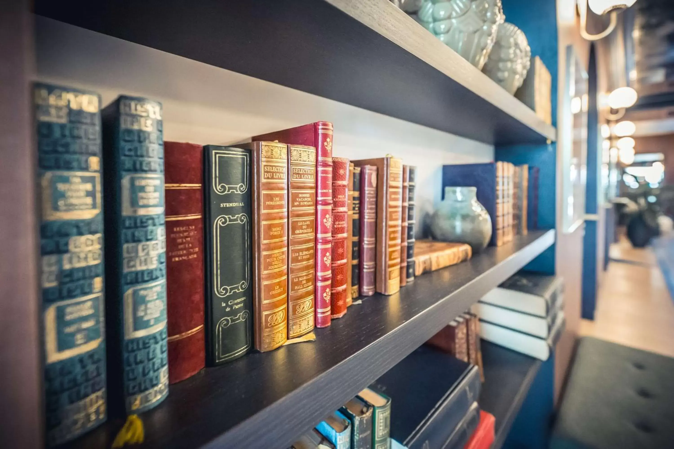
Input: How big is the depth gap between the pale green ceramic vase at (462, 219) and the navy blue book at (71, 259)?
[A] 47.9 centimeters [B] 33.6 centimeters [C] 23.6 centimeters
Output: [A] 47.9 centimeters
Input: What distance is the stacked book pile at (524, 314) from the camera at?
[A] 94.9 centimeters [B] 217.7 centimeters [C] 143.8 centimeters
Output: [A] 94.9 centimeters
Input: closer to camera: the tan leather book at (269, 243) or the round ceramic pot at (509, 58)?
[A] the tan leather book [B] the round ceramic pot
Output: [A] the tan leather book
Input: How far back from the lens is the point at (385, 172)?
[A] 48.7 centimeters [B] 178.2 centimeters [C] 93.2 centimeters
Output: [A] 48.7 centimeters
Input: From the camera's point of view, is the point at (293, 203) or the red leather book at (184, 259) farther away?
[A] the point at (293, 203) [B] the red leather book at (184, 259)
Output: [A] the point at (293, 203)
Input: Give an estimate of the distance between the navy blue book at (71, 259) and the red leather book at (184, 259).
[A] 1.7 centimeters [B] 3.8 centimeters [C] 0.8 centimeters [D] 8.3 centimeters
Output: [D] 8.3 centimeters
